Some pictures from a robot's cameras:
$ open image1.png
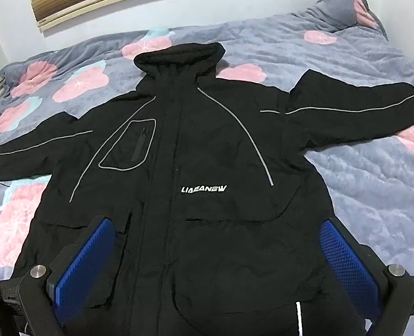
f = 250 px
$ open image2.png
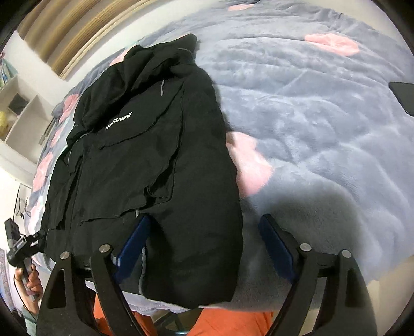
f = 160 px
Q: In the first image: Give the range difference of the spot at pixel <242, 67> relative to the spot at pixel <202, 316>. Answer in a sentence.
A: My estimate is 44.8 cm.
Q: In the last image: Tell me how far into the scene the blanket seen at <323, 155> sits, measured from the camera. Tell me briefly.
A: Around 12.5 cm.
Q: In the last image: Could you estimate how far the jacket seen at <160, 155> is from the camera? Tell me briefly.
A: Close to 16.7 cm.
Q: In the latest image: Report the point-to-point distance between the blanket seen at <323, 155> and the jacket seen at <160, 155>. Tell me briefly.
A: ~17.1 cm
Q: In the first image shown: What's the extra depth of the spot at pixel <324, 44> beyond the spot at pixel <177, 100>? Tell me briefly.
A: About 12.5 cm further away.
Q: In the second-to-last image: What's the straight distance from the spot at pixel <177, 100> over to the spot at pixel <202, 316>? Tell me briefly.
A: About 49.6 cm.
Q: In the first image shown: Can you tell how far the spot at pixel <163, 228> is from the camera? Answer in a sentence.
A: I'd estimate 36.4 cm.
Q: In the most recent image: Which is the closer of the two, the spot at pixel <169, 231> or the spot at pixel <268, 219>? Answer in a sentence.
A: The spot at pixel <268, 219> is in front.
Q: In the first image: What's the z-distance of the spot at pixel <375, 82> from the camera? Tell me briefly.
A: Looks like 55.3 cm.
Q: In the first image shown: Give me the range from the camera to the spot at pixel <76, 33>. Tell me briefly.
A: Around 91.5 cm.
